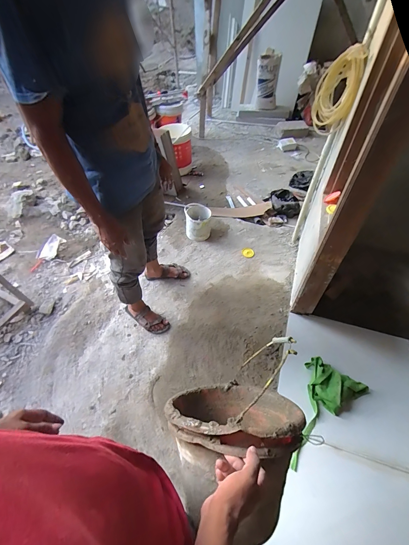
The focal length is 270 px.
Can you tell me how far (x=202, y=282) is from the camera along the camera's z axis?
181.2 cm

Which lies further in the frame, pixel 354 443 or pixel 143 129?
pixel 354 443

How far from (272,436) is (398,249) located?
72.21 inches

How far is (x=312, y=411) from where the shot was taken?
1198 millimetres

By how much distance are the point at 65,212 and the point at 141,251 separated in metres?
1.722

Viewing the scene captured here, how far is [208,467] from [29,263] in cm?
210.9

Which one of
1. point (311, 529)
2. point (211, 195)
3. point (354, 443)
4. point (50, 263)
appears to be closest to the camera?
point (311, 529)

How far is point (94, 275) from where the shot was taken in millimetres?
1909

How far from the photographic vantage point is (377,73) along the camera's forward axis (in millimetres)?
1025

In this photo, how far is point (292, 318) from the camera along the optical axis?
5.071ft

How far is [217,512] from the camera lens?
35.8 cm

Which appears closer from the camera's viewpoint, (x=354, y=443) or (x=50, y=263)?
(x=354, y=443)

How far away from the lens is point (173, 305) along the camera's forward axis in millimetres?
1664

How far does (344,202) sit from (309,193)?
919 millimetres

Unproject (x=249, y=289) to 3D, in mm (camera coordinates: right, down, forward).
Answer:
(298, 116, 1765)

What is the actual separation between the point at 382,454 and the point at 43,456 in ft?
4.543

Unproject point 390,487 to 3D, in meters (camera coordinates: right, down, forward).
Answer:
(0.717, 0.831, 1.030)

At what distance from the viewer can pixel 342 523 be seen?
0.980 metres

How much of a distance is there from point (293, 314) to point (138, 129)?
123.1 centimetres

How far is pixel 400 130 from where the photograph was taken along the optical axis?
0.756 m

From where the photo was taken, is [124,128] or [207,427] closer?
[207,427]

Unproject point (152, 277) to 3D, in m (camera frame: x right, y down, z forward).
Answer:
(-0.346, 0.033, 1.770)

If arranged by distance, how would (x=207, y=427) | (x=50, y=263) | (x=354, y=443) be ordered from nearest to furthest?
(x=207, y=427)
(x=354, y=443)
(x=50, y=263)
